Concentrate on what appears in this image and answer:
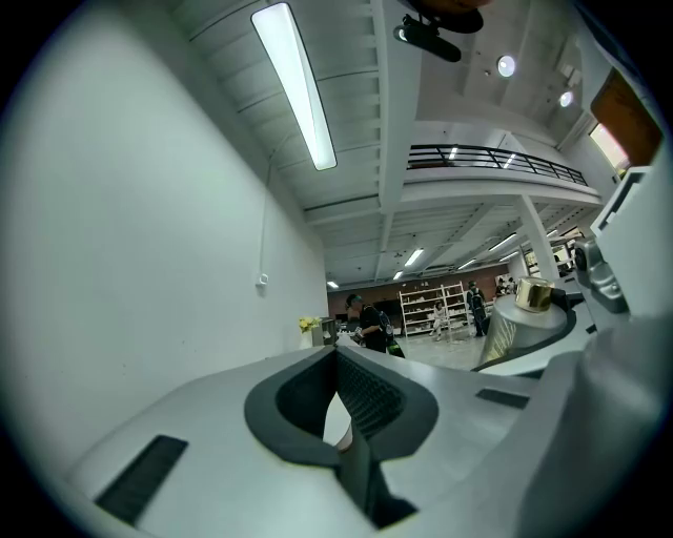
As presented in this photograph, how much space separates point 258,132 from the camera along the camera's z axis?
3.407 feet

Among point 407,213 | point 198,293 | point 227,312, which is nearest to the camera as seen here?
point 198,293

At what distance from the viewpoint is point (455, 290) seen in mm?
4506

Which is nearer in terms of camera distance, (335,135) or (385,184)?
(335,135)

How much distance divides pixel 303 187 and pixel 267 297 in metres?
1.378

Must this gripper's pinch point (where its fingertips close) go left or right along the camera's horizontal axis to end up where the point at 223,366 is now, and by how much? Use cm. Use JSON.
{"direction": "left", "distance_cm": 55.4}

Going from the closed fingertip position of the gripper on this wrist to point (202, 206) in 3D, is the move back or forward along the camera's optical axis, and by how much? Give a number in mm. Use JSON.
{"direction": "forward", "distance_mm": 500}

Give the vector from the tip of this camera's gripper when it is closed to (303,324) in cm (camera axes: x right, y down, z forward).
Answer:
(-25.8, 36.4, 104.6)

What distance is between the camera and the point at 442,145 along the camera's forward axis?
2060mm

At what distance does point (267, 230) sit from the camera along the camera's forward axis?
1212 mm

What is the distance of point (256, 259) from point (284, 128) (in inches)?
44.88

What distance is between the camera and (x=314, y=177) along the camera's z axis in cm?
163.9

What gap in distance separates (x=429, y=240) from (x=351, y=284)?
9.127 ft

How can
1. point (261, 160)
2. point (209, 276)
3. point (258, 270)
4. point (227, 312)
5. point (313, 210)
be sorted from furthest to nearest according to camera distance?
point (313, 210)
point (261, 160)
point (258, 270)
point (227, 312)
point (209, 276)

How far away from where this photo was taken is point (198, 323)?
53.5 centimetres

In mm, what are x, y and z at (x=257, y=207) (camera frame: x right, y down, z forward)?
(-599, -468, 1086)

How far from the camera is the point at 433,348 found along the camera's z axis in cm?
333.0

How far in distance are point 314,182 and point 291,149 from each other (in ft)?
1.606

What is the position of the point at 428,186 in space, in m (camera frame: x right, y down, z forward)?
(1.234, -1.113, 1.817)

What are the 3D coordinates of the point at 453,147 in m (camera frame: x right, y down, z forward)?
(2.067, -2.151, 2.008)

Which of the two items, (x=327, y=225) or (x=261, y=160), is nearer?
(x=261, y=160)

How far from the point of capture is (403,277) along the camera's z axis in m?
4.967

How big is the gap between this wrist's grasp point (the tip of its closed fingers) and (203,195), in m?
0.938

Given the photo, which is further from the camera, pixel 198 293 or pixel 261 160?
pixel 261 160

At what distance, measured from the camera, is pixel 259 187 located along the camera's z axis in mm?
1124

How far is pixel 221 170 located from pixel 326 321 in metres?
2.076

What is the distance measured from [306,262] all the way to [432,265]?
4197 mm
